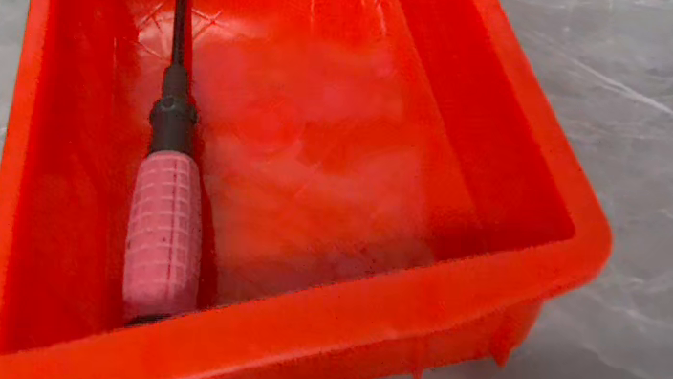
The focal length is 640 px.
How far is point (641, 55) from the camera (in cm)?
24.0
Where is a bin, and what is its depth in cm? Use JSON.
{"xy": [282, 361], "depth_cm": 12.6}
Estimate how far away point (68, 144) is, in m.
0.184
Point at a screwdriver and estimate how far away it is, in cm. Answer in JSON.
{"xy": [167, 150], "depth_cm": 20.0}
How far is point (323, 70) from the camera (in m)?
0.245
